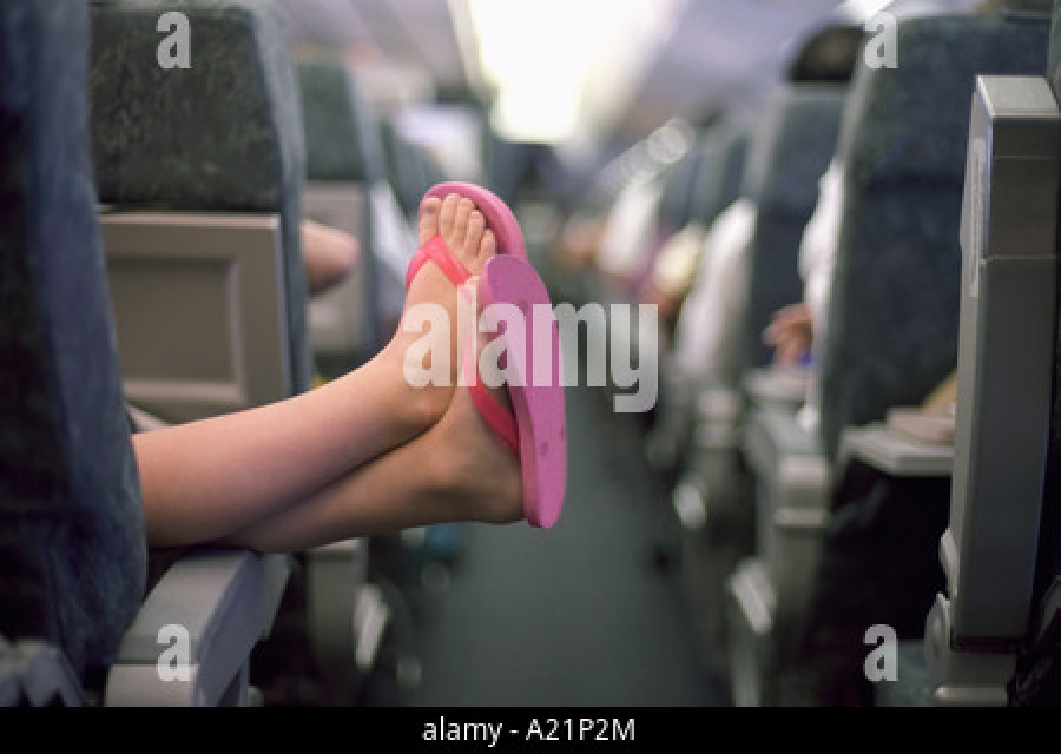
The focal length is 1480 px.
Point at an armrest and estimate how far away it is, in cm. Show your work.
Pixel: (199, 630)
Opposite edges: (121, 705), (272, 557)
Size in pixels = √((272 − 121)² + (705 − 557)²) = 211 px
True size ≈ 15.5 cm
Depth = focal length × true size / size in pixels = 1480 × 15.5 / 211 = 108.7 cm
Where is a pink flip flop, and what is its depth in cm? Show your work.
Pixel: (529, 389)
Opposite edges: (510, 258), (545, 526)
Size in pixels = √((545 − 510)² + (526 − 258)²) = 270 px
True size ≈ 21.8 cm
Depth = focal length × true size / size in pixels = 1480 × 21.8 / 270 = 119.5 cm
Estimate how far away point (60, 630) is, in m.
0.996
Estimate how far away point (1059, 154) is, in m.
1.074
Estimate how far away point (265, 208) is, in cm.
133.0
